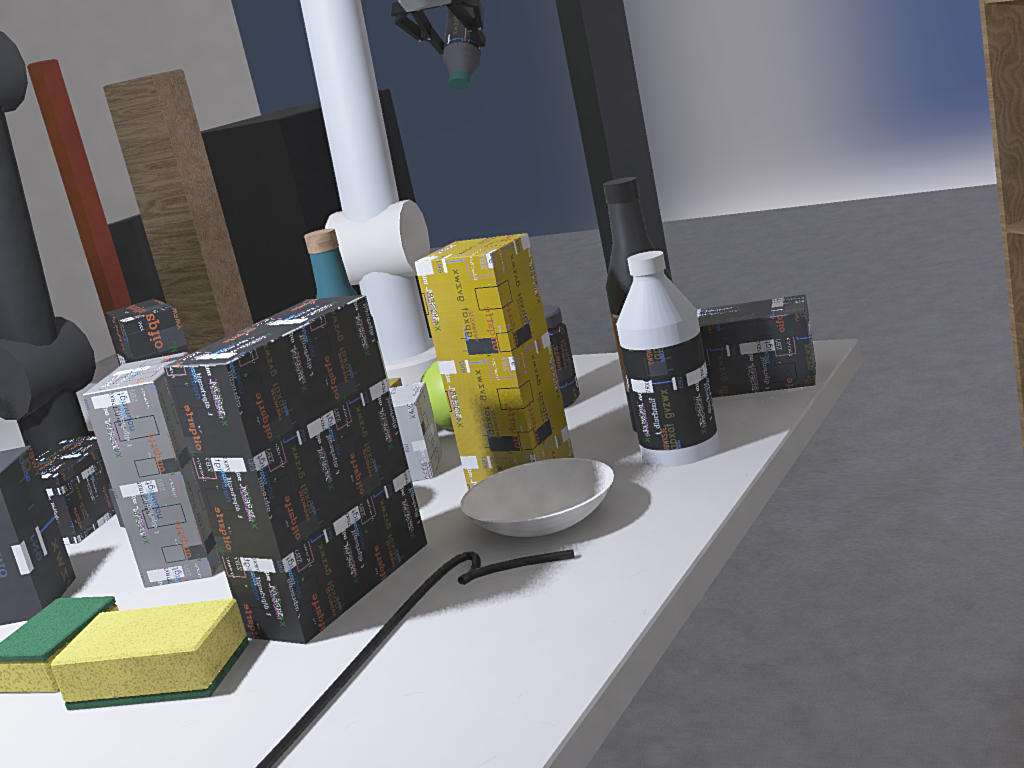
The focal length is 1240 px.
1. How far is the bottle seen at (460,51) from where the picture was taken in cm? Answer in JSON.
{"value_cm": 179.1}
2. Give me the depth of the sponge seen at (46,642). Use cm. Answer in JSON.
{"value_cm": 89.9}
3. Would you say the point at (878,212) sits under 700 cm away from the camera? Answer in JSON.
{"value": true}
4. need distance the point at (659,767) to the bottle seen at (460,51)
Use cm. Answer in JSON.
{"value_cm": 107.0}
